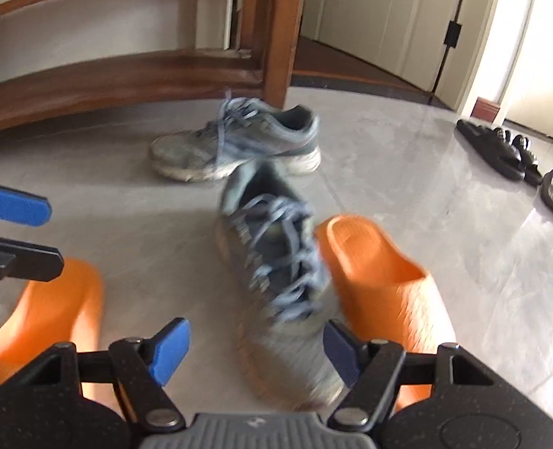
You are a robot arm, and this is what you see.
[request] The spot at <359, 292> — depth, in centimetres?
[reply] 26.7
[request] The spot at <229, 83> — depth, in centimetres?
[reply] 45.5
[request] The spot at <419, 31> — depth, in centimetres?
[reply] 91.3
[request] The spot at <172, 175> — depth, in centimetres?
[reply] 40.2
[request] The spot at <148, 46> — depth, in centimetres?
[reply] 59.4
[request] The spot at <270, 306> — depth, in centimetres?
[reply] 23.3
